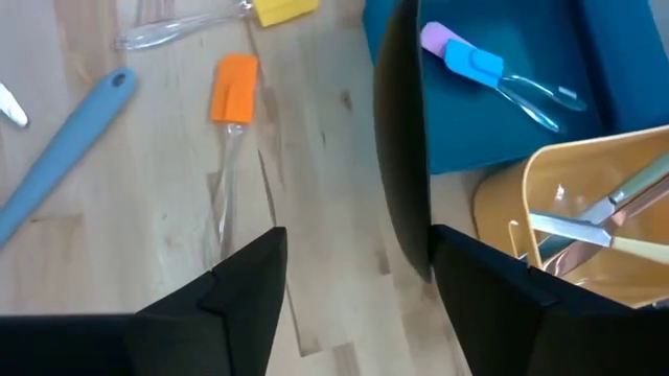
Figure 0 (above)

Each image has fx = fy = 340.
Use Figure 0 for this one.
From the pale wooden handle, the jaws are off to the left as seen in the photo.
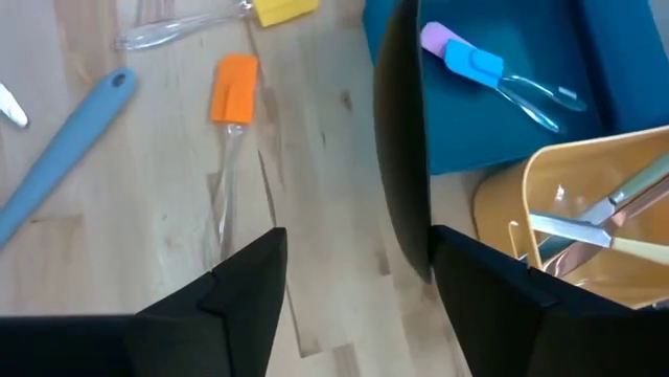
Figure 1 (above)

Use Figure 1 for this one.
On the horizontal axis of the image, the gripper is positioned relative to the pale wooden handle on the left.
